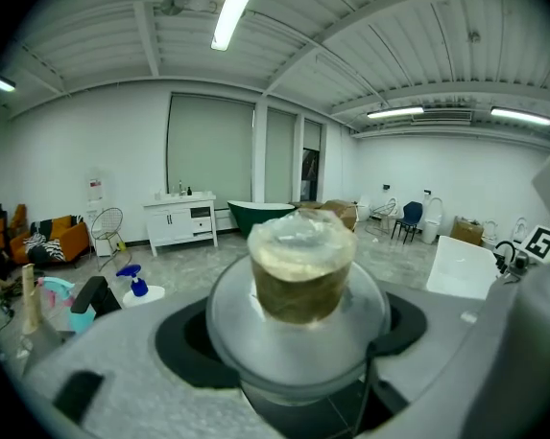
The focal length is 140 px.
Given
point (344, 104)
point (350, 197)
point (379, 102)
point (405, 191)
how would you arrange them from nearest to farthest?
point (379, 102) < point (344, 104) < point (405, 191) < point (350, 197)

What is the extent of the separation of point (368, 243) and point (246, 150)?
9.624ft

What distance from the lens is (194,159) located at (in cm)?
229.6

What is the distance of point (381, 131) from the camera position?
278.9 cm

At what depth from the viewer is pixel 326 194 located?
12.301ft

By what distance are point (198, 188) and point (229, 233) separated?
1.022 metres

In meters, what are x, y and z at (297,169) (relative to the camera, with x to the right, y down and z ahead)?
(0.495, -1.157, 3.167)

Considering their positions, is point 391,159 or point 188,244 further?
point 391,159

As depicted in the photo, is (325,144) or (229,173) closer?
(229,173)

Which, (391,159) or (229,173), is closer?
(229,173)

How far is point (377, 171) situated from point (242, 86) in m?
4.014

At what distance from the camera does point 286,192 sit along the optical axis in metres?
3.346

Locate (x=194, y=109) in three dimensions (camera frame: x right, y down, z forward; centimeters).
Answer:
(-147.3, -190.9, 202.7)

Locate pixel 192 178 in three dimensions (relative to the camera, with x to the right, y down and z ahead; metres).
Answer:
(-1.477, -0.708, 2.371)

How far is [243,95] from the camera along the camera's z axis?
2.204 metres

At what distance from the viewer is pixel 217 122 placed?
2280 millimetres

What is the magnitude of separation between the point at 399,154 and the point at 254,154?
3.717 metres

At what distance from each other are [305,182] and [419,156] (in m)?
3.099

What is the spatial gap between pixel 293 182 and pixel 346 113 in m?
2.278

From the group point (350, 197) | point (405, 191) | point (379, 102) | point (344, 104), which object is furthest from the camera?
point (350, 197)

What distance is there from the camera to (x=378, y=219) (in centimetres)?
360.1

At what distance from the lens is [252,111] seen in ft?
8.190

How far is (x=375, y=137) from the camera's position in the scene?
3289 mm
